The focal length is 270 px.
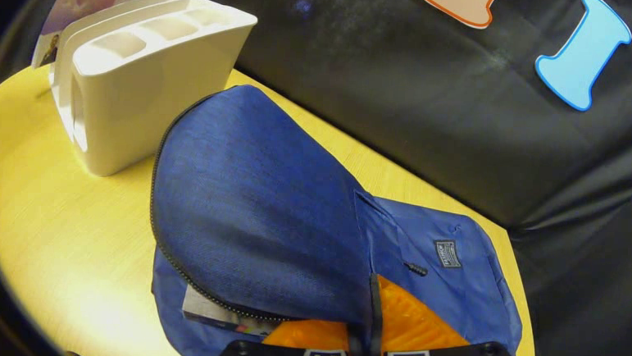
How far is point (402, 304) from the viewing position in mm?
104

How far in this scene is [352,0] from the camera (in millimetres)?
354

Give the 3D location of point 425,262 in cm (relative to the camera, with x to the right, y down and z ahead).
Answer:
(11.8, 11.0, 26.4)

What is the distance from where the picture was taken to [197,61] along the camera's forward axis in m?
0.228

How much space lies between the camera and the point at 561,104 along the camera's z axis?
0.306 metres

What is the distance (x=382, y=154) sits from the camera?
1.659 feet

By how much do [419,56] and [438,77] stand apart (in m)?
0.055

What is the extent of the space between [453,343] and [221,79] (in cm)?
35.1

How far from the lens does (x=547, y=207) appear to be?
42.8cm

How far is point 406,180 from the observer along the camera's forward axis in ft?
1.556

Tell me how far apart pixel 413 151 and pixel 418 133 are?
0.043m

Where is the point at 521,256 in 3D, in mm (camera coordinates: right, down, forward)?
(551, 262, 532)

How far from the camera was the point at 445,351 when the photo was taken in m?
0.062

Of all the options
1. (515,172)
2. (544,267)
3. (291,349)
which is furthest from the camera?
(544,267)

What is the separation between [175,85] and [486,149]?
508mm

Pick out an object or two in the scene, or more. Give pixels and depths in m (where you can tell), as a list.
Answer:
- schoolbag (451,275): 0.253 m
- table (57,225)
- bookshelf (147,78)

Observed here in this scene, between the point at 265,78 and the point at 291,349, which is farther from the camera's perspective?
the point at 265,78

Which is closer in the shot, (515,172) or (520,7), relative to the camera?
(520,7)
